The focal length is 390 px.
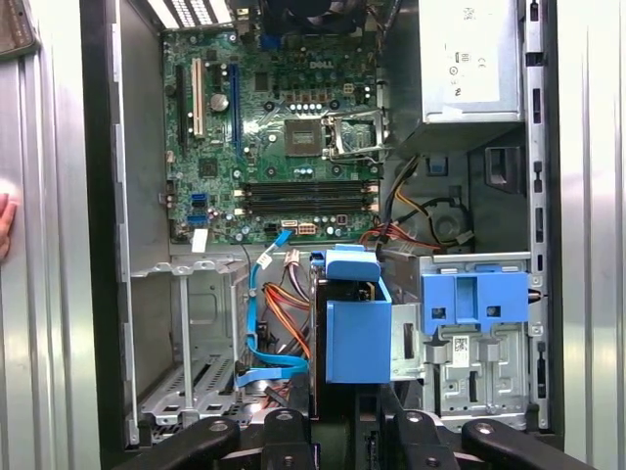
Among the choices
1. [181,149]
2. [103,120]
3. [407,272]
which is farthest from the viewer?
[181,149]

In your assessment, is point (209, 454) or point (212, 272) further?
point (212, 272)

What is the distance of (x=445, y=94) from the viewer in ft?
1.00

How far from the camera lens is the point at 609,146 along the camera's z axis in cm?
46.7

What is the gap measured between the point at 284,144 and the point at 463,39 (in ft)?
0.69

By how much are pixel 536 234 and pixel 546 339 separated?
8.2 cm

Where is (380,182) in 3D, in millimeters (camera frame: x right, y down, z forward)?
(76, -66, 438)

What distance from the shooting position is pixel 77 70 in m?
0.46

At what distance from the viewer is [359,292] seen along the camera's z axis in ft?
0.41

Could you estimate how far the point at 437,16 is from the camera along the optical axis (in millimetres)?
303

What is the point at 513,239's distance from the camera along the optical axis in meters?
0.33

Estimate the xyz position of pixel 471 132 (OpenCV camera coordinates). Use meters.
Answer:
(0.140, -0.095, 0.339)

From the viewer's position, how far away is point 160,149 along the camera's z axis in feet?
1.41

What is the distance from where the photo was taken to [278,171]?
44.3cm

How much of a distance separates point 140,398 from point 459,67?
1.206ft

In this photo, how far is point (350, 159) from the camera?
1.436 ft

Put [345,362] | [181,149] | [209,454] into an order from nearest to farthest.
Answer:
[209,454], [345,362], [181,149]

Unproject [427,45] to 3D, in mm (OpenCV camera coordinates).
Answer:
(91, -154, 303)

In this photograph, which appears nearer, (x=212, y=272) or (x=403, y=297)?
(x=403, y=297)

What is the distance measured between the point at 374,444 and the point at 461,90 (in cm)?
27.8

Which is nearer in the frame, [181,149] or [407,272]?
[407,272]

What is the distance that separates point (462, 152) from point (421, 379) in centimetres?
27.8

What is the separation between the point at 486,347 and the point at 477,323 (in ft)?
0.07
